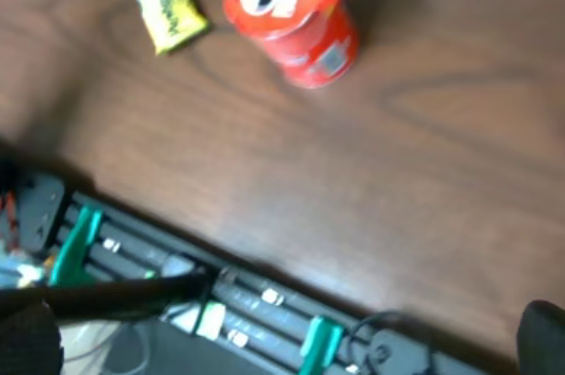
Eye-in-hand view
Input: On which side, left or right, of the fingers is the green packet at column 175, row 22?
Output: To reach the green packet at column 175, row 22, the hand has to go left.
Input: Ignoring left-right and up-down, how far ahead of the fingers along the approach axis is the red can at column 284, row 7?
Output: Projected onto the approach axis, the distance from the fingertips to the red can at column 284, row 7 comes to 24.4cm.
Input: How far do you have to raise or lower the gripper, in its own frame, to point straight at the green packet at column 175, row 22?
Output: In the wrist view, the vertical jog that puts the tool tip in line with the green packet at column 175, row 22 is 1.2cm up.
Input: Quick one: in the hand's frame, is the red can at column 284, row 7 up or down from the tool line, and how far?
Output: In the gripper's frame, the red can at column 284, row 7 sits relative to its pointing line, up or down, at 3.8cm up.
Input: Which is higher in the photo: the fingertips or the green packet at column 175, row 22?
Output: In the photo, the green packet at column 175, row 22 appears higher than the fingertips.
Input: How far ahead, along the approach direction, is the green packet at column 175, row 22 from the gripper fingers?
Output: The green packet at column 175, row 22 lies ahead of the gripper tips, along the gripper axis, by 37.4cm.
